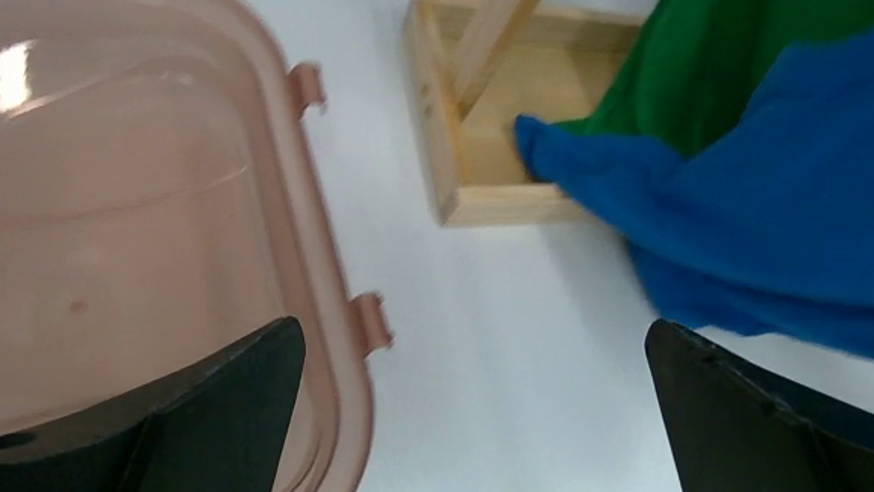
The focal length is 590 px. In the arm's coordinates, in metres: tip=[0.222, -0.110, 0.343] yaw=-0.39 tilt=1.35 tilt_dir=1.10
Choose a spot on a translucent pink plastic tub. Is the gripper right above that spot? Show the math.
Translucent pink plastic tub: pixel (167, 227)
Going straight down, the gripper lands at: (341, 455)
Gap right in the picture ≈ -0.139 m
Gap up in the picture ≈ 0.171 m
Picture right, in the arm's axes = (cos(yaw), sin(yaw)) = (cos(-0.39), sin(-0.39)) = (0.925, -0.380)
Picture up, in the arm's axes = (-sin(yaw), cos(yaw)) = (0.380, 0.925)
Move = gap right × picture right + gap up × picture up = -0.139 × (0.925, -0.380) + 0.171 × (0.380, 0.925) = (-0.064, 0.211) m
Target = tip + move = (0.222, -0.110) + (-0.064, 0.211) = (0.158, 0.101) m
Distance to move = √((-0.064)² + 0.211²) = 0.220 m
Lined up (within 0.02 m)? 0.220 ≥ 0.02, so no
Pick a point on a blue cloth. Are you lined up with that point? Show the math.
Blue cloth: pixel (815, 227)
Going straight down, the gripper lands at: (341, 455)
Gap right in the picture ≈ 0.295 m
Gap up in the picture ≈ 0.157 m
Picture right, in the arm's axes = (cos(yaw), sin(yaw)) = (cos(-0.39), sin(-0.39)) = (0.925, -0.380)
Picture up, in the arm's axes = (-sin(yaw), cos(yaw)) = (0.380, 0.925)
Move = gap right × picture right + gap up × picture up = 0.295 × (0.925, -0.380) + 0.157 × (0.380, 0.925) = (0.333, 0.033) m
Target = tip + move = (0.222, -0.110) + (0.333, 0.033) = (0.555, -0.077) m
Distance to move = √(0.333² + 0.033²) = 0.335 m
Lined up (within 0.02 m)? 0.335 ≥ 0.02, so no
